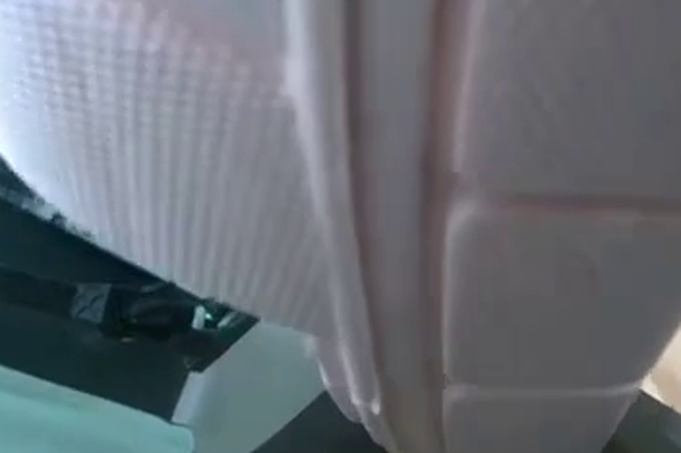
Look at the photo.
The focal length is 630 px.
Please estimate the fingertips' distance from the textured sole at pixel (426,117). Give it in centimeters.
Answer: 6.9 cm
